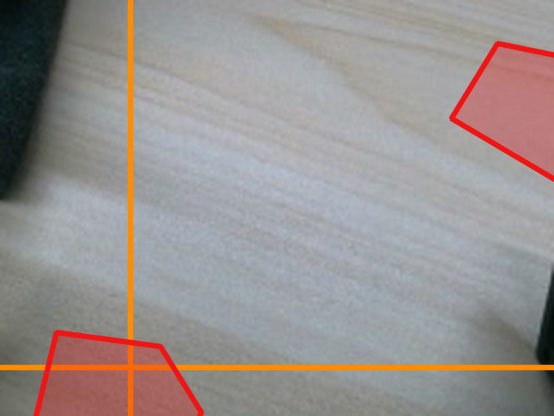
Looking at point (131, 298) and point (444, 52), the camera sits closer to point (131, 298).
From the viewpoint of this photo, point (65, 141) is 119 mm away.
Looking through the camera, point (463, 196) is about 119 mm away.
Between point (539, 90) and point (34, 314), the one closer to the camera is point (34, 314).
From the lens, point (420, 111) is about 128 mm away.
